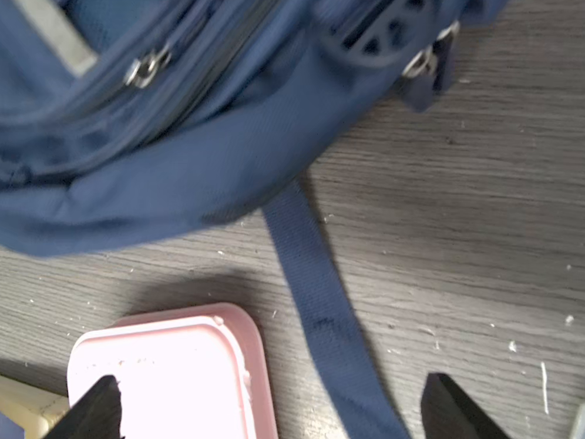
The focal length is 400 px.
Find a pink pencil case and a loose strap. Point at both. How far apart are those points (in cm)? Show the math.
Pink pencil case: at (175, 411), depth ≈ 15.8 cm
Loose strap: at (322, 301), depth ≈ 17.0 cm
Offset in the image plane ≈ 7.0 cm
Depth offset = 17.0 - 15.8 = 1.2 cm
Distance = √(offset in the image plane² + depth offset²) = √(7.0² + 1.2²) = 7.1 cm
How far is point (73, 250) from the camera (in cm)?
14.3
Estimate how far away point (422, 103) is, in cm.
16.0
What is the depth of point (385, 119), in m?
0.168
